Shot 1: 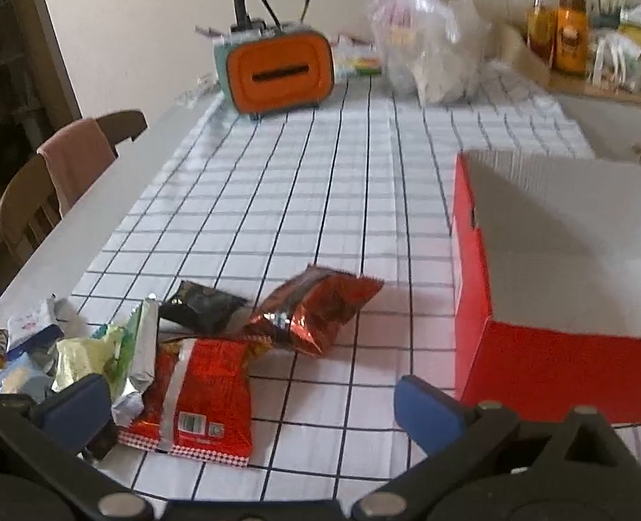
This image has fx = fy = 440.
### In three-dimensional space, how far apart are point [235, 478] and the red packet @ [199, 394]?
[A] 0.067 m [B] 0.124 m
A

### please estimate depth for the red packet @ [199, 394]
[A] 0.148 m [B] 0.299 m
B

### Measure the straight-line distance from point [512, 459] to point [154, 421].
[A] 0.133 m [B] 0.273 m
B

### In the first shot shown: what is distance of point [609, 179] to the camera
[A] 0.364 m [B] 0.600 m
A

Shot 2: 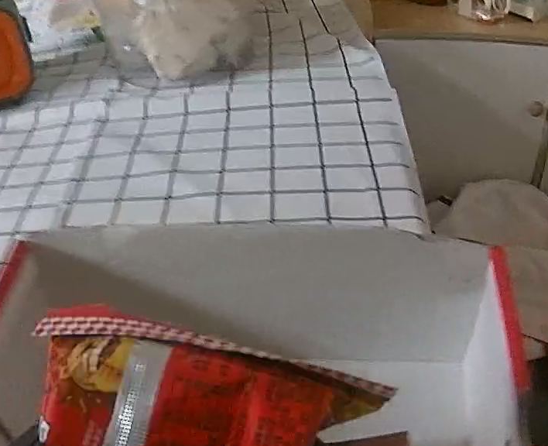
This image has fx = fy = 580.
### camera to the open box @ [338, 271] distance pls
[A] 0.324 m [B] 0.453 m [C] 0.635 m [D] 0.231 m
A

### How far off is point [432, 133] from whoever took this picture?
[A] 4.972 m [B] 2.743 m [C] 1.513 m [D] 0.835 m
D

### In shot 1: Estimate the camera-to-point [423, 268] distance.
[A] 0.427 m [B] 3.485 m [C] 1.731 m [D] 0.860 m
A

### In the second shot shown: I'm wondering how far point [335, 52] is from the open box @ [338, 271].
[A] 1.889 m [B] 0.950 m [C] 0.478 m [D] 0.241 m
C

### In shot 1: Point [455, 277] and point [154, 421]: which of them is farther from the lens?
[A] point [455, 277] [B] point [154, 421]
A

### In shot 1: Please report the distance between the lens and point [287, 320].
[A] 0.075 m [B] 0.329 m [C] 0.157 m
B

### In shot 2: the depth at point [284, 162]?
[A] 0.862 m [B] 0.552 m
B

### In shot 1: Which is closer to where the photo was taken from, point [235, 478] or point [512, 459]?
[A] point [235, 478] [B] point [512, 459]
B

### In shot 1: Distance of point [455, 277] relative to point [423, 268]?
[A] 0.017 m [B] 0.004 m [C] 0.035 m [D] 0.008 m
C

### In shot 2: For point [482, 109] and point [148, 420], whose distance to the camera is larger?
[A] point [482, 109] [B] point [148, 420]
A

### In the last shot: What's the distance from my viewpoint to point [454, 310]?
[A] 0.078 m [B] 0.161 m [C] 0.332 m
C

